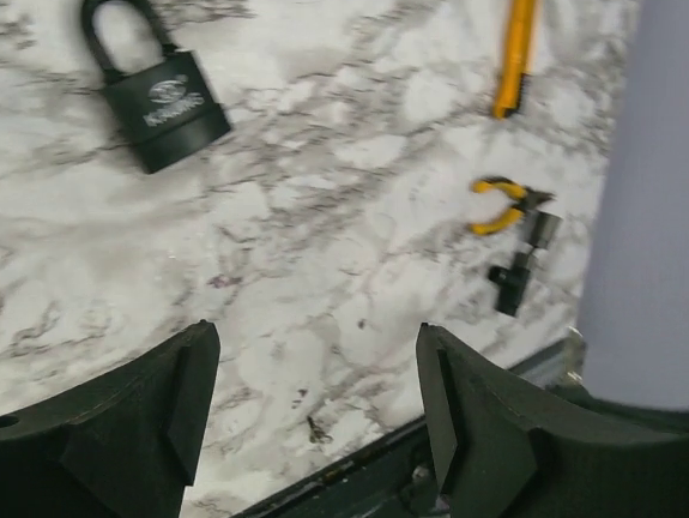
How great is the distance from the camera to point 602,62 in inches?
22.90

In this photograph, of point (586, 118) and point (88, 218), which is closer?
point (88, 218)

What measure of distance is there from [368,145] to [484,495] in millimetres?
324

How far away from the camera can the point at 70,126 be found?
24.4 centimetres

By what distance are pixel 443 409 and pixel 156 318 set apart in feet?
0.78

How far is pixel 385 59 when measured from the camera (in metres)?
0.37

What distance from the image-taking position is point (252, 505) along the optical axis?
15.52 inches

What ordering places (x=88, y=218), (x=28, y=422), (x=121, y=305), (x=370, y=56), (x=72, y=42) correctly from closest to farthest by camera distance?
(x=28, y=422), (x=72, y=42), (x=88, y=218), (x=121, y=305), (x=370, y=56)

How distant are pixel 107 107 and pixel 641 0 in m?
0.66

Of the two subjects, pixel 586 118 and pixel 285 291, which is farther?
pixel 586 118

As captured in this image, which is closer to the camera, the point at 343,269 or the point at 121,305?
the point at 121,305

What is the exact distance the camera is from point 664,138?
0.63 metres

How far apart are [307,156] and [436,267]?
19.6 centimetres

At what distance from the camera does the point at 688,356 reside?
65.2 centimetres

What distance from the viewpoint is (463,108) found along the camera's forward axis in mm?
438

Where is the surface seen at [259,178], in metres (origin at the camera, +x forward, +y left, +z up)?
(0.322, 0.058, 0.055)

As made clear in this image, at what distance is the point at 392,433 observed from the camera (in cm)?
49.8

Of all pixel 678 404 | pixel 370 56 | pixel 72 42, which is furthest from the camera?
pixel 678 404

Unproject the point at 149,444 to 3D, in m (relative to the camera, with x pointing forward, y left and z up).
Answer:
(0.092, 0.039, -0.037)

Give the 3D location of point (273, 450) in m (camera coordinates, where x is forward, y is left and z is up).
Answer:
(0.394, 0.060, -0.163)

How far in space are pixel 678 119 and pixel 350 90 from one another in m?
0.50

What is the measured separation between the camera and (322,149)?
0.35 meters

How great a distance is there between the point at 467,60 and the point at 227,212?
0.27 m
